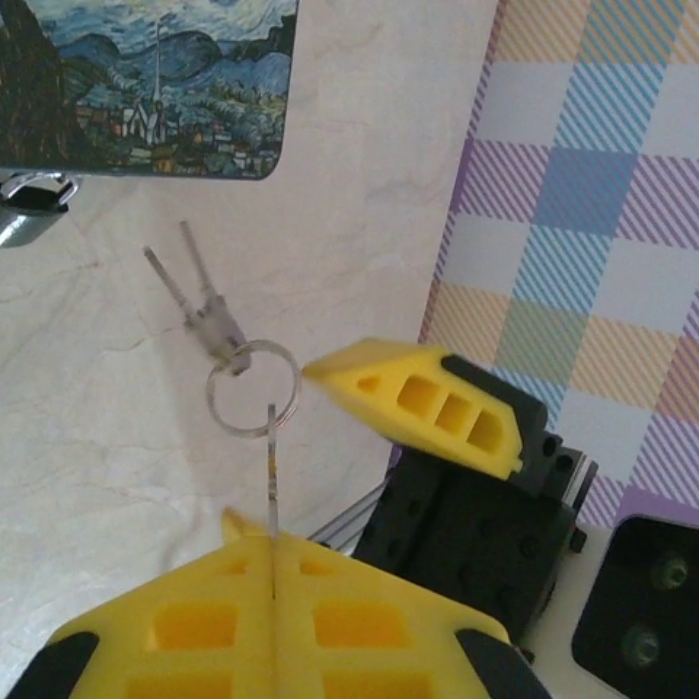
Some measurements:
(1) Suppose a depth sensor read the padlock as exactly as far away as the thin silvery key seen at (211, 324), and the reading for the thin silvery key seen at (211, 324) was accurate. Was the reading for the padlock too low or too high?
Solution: Too high
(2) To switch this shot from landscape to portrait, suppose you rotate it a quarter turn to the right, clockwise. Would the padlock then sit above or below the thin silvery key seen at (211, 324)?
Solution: Above
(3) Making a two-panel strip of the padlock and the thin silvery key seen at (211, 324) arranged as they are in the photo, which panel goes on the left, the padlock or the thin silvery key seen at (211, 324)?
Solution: The padlock
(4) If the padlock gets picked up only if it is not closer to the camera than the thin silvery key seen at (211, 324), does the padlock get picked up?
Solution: No
